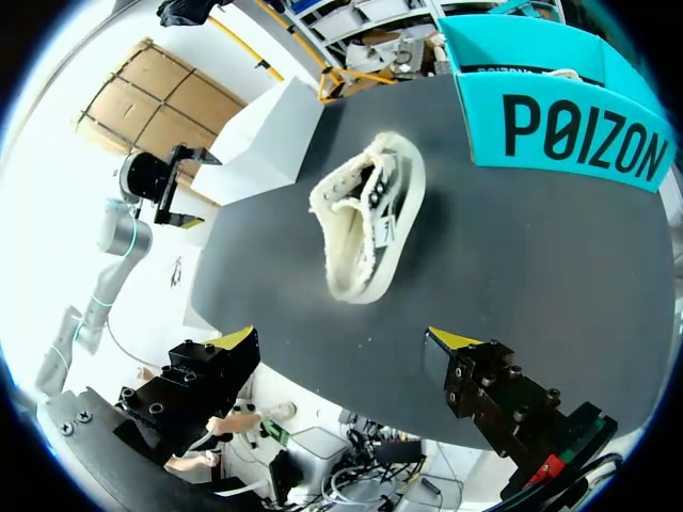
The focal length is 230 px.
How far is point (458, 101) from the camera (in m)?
0.32
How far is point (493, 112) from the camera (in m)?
0.17
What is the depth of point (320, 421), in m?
0.93
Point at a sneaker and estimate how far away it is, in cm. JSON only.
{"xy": [368, 224], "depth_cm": 24.4}
